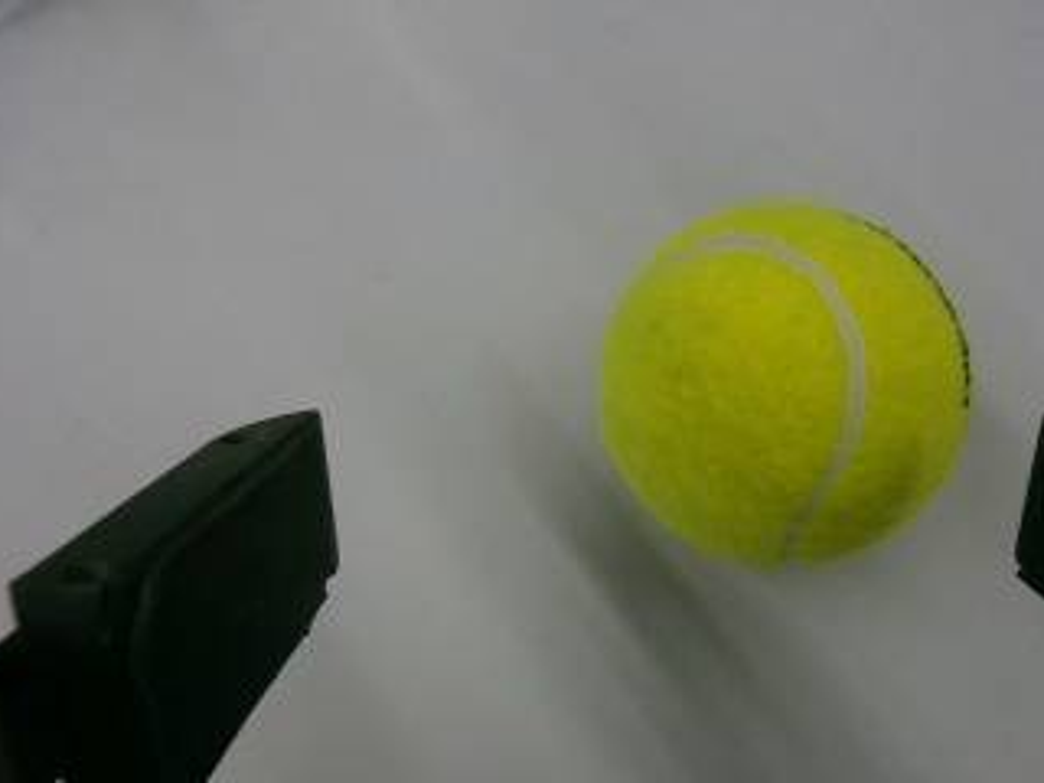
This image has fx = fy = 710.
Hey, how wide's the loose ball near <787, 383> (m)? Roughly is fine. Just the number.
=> 0.06
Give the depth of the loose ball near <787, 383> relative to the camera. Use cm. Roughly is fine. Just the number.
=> 10
